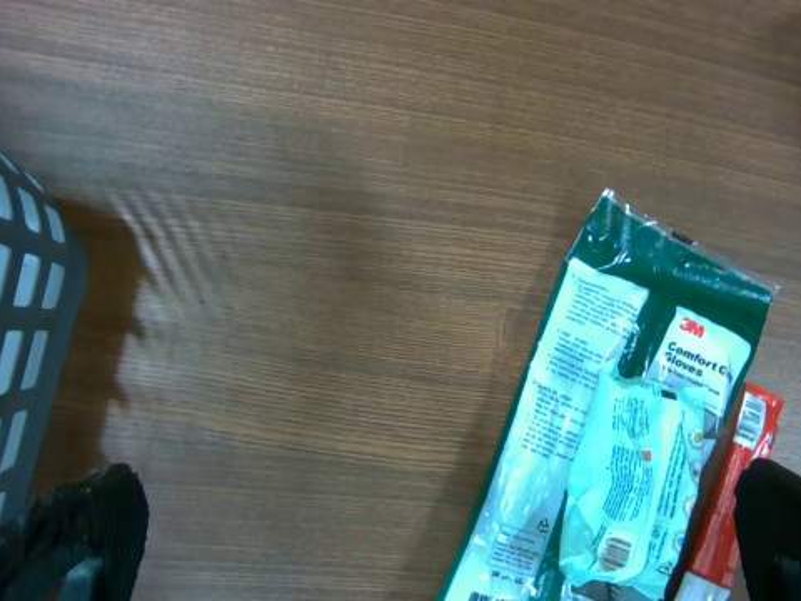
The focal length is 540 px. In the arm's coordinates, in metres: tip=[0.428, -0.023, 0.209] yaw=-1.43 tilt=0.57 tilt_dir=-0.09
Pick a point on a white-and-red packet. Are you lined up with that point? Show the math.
White-and-red packet: at (716, 550)
Spot straight below the gripper: (396, 398)
Gap right in the image ≈ 0.043 m
Gap up in the image ≈ -0.007 m
Image right, in the arm's axes = (cos(yaw), sin(yaw)) = (cos(-1.43), sin(-1.43)) = (0.140, -0.990)
Image up, in the arm's axes = (-sin(yaw), cos(yaw)) = (0.990, 0.140)
Move = gap right · image right + gap up · image up = 0.043 · (0.140, -0.990) + (-0.007) · (0.990, 0.140) = (-0.001, -0.044) m
New position = tip + move = (0.428, -0.023) + (-0.001, -0.044) = (0.427, -0.067) m
Distance to move = √((-0.001)² + (-0.044)²) = 0.044 m
Lined up (within 0.02 m)? 0.044 ≥ 0.02, so no
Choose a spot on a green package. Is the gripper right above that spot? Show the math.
Green package: at (658, 311)
Spot straight below the gripper: (396, 398)
Gap right in the image ≈ 0.155 m
Gap up in the image ≈ 0.053 m
Image right, in the arm's axes = (cos(yaw), sin(yaw)) = (cos(-1.43), sin(-1.43)) = (0.140, -0.990)
Image up, in the arm's axes = (-sin(yaw), cos(yaw)) = (0.990, 0.140)
Move = gap right · image right + gap up · image up = 0.155 · (0.140, -0.990) + 0.053 · (0.990, 0.140) = (0.074, -0.146) m
New position = tip + move = (0.428, -0.023) + (0.074, -0.146) = (0.502, -0.169) m
Distance to move = √(0.074² + (-0.146)²) = 0.164 m
Lined up (within 0.02 m)? 0.164 ≥ 0.02, so no
